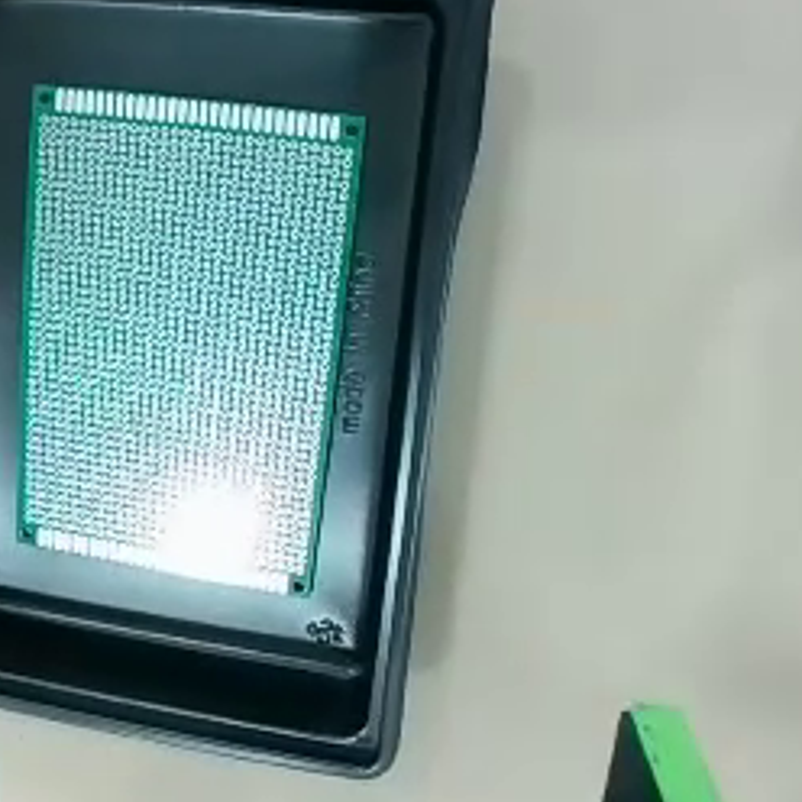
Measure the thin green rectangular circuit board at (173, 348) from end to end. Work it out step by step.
True span ≈ 11.8 cm
Endpoints: (151, 566), (200, 100)
Span in the image = sqrt((200 - 151)^2 + (566 - 100)^2) = 469 px
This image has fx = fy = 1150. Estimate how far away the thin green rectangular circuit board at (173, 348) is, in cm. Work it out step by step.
Distance = focal length * true span / span in the image = 1150 * 11.8 / 469 = 28.9 cm
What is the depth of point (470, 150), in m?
0.220
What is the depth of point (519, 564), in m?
0.277
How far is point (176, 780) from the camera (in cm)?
31.5
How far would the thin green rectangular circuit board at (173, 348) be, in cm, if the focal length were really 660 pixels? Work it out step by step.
Distance = focal length * true span / span in the image = 660 * 11.8 / 469 = 16.6 cm
